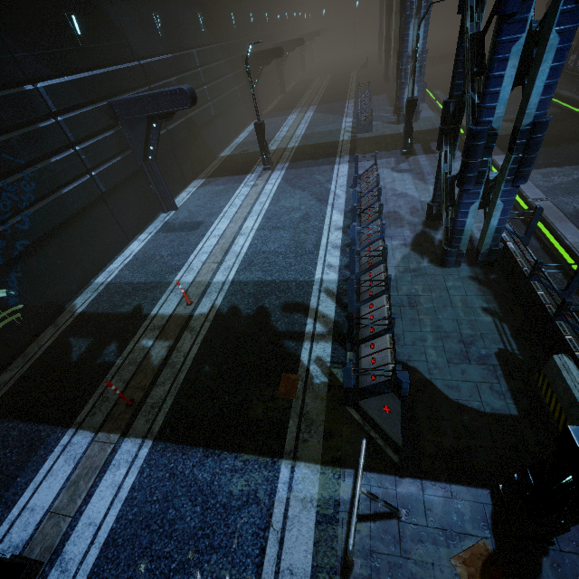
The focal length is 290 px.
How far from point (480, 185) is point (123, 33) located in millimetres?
15910

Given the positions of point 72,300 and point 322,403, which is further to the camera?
point 72,300

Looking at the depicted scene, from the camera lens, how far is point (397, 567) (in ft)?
13.4

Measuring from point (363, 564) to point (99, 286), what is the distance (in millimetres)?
11261

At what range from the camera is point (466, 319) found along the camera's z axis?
6.94 metres

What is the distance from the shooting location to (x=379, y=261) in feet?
25.7

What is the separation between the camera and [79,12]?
10.8 metres

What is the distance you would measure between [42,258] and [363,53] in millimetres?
67201

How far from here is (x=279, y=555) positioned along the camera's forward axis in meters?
4.39

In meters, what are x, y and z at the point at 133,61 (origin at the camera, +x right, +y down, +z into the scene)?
(-7.31, -10.66, 13.56)

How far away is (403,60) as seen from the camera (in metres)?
16.8

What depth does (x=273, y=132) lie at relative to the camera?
2312 cm

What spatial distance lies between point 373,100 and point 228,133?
42.9 feet

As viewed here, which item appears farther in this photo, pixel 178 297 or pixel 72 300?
pixel 72 300

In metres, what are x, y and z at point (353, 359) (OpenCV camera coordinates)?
(1.43, 1.57, 6.47)

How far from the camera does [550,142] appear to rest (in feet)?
51.5

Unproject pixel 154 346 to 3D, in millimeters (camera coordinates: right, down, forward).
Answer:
(-3756, 1570, 8039)

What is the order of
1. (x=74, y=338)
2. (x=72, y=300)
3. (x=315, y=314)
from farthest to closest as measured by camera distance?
(x=72, y=300) → (x=74, y=338) → (x=315, y=314)

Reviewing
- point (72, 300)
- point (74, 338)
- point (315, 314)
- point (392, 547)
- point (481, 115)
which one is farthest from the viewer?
point (72, 300)

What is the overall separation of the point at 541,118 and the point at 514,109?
69.0 feet

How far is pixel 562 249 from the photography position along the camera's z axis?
366 inches

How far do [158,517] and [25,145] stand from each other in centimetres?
1085
